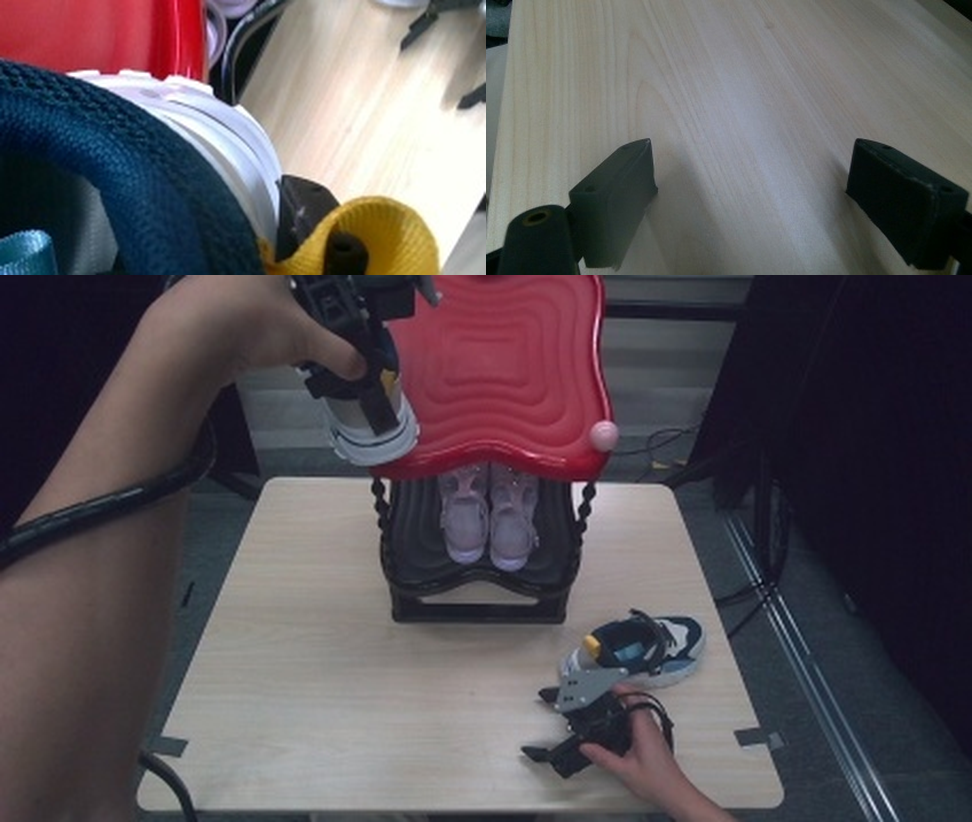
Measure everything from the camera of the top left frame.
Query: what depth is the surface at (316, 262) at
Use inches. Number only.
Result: 3.0
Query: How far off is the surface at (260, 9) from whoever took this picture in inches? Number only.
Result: 15.6
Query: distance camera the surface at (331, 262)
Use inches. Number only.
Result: 3.0
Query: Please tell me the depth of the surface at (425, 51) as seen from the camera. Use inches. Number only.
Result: 19.7
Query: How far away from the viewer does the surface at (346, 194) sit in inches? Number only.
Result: 19.6
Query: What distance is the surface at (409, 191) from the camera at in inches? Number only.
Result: 19.5
